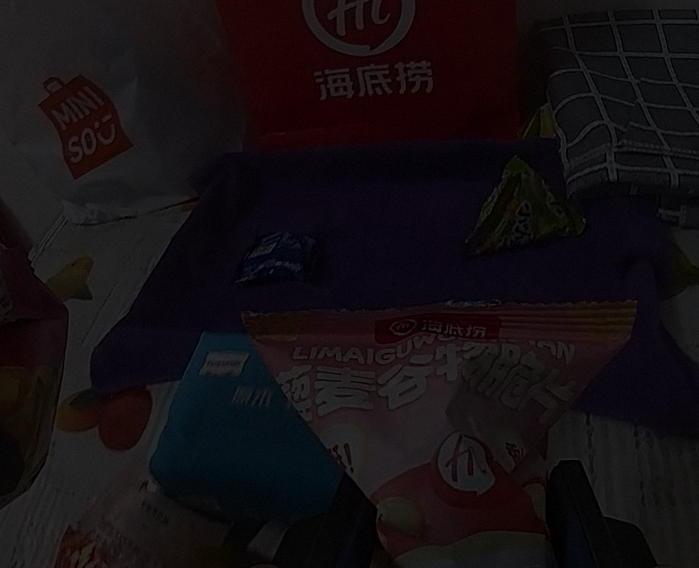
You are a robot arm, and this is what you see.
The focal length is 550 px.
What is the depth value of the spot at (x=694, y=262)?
31.8 cm
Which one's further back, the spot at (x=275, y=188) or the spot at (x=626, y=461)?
The spot at (x=275, y=188)
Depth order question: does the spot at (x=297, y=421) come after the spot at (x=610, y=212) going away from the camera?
No
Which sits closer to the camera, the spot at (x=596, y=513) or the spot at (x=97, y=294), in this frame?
The spot at (x=596, y=513)
